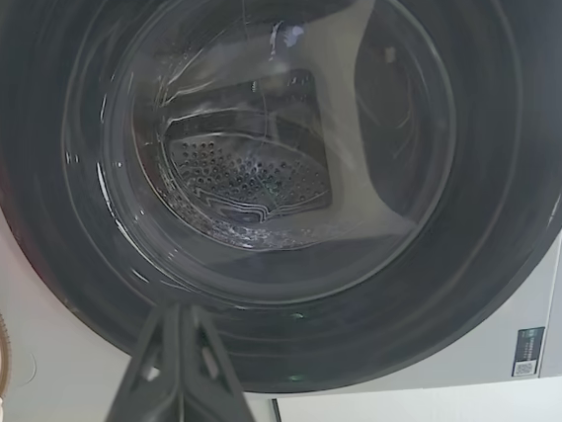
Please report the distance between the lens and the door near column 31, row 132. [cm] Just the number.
35.3

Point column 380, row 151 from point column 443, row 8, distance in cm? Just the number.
11.6

